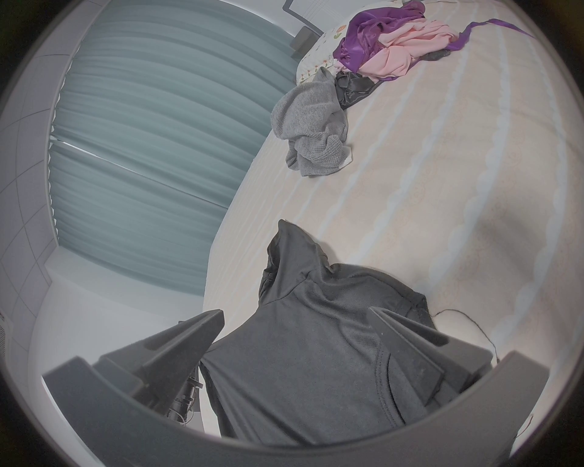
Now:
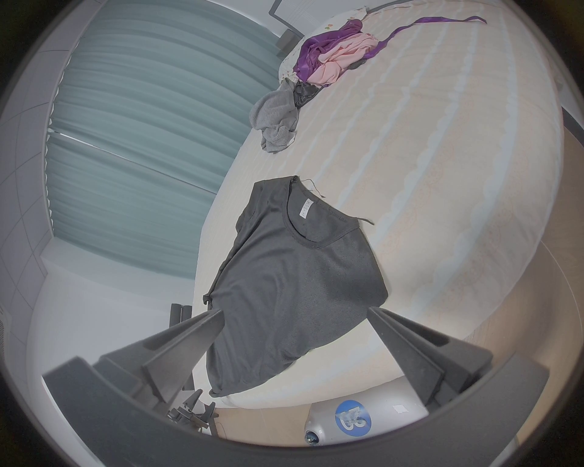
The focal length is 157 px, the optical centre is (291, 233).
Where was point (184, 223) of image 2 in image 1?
[192, 240]
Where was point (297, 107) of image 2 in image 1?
[343, 107]
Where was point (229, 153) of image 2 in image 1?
[240, 165]
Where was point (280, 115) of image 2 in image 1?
[324, 116]
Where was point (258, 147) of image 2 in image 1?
[279, 163]
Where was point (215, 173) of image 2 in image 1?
[224, 185]
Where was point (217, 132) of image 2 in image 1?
[226, 141]
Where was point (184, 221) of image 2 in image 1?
[191, 237]
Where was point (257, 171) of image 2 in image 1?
[282, 200]
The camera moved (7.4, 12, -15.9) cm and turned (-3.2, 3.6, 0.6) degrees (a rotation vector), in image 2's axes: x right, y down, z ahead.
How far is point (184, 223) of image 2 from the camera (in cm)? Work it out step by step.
Match in image 1: (192, 240)
Lens distortion: too large to triangulate
Depth by eye: about 171.7 cm
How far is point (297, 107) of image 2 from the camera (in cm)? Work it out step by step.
Match in image 1: (343, 107)
Lens distortion: too large to triangulate
Depth by eye: about 43.5 cm
